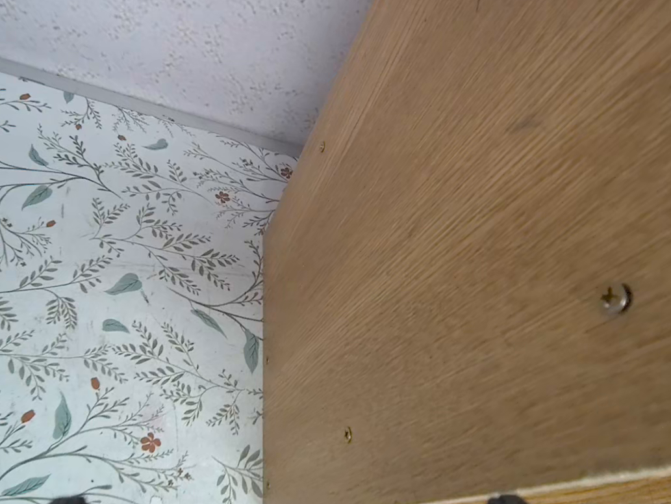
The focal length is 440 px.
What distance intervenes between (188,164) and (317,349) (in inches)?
11.07

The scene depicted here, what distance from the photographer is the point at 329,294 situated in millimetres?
277

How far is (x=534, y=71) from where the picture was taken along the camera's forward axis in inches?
5.78

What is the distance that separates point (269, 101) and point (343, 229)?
0.306 metres

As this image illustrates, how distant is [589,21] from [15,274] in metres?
0.409

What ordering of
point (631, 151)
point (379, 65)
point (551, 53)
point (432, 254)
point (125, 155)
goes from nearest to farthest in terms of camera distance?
point (631, 151)
point (551, 53)
point (432, 254)
point (379, 65)
point (125, 155)

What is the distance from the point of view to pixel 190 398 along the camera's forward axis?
0.353m

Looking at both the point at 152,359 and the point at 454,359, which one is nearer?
the point at 454,359

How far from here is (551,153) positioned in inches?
5.33

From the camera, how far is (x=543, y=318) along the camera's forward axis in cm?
12.8

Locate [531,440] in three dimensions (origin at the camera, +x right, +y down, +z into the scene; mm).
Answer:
(54, 50, 125)

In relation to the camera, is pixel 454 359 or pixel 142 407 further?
pixel 142 407

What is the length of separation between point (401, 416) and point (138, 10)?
445 millimetres

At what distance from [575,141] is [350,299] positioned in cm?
14.4

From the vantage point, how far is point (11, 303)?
0.333 m

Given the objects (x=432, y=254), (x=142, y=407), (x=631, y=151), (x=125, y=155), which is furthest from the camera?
(x=125, y=155)

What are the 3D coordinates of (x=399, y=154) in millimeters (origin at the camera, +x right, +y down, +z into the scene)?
(30, -44, 220)

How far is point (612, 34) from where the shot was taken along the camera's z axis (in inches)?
4.87

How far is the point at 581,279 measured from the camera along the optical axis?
11.9 cm

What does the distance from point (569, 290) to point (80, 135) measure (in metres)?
0.467

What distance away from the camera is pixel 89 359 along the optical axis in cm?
33.6

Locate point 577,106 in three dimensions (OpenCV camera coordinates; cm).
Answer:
(6.7, -3.8, 13.0)

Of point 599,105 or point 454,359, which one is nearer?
point 599,105
